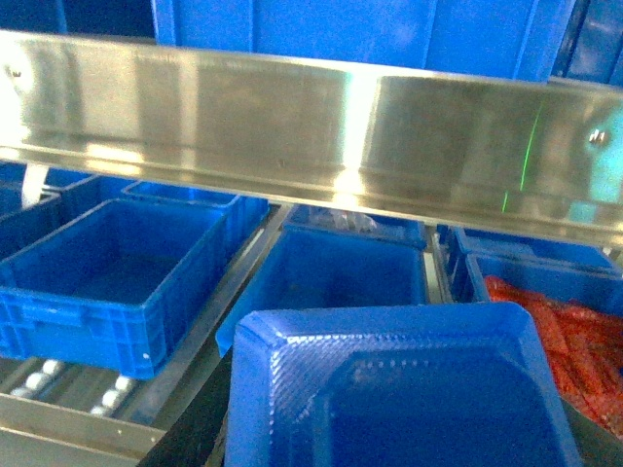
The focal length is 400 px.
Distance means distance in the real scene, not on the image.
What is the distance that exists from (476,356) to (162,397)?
27.68 inches

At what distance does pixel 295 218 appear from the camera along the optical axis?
38.52 inches

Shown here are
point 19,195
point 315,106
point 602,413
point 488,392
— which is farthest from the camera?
point 19,195

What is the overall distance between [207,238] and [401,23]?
0.692 meters

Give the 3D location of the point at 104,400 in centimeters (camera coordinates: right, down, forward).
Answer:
(-36.3, 26.7, 66.5)

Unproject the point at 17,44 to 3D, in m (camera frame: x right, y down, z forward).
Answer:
(-0.220, -0.146, 0.287)

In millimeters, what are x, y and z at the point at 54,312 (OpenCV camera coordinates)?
(-434, 115, 645)

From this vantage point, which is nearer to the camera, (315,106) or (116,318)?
(315,106)

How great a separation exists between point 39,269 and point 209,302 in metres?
0.344

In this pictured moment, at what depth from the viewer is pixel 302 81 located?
10.18 inches

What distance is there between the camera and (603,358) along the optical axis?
2.511ft

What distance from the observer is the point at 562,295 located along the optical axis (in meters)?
0.888

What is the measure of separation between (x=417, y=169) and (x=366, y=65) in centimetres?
7.7

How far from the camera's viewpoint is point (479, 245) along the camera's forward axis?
93.8 cm

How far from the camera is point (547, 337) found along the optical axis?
2.520ft

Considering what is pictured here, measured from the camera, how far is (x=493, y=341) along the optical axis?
6.3cm

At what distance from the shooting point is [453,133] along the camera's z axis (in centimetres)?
25.9

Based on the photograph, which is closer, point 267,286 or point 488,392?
point 488,392

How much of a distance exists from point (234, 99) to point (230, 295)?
71.3 centimetres

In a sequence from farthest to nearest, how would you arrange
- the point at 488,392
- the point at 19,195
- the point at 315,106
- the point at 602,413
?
the point at 19,195, the point at 602,413, the point at 315,106, the point at 488,392

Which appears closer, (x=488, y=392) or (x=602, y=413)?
(x=488, y=392)

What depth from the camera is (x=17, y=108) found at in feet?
1.034

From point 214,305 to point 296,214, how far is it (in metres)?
0.297
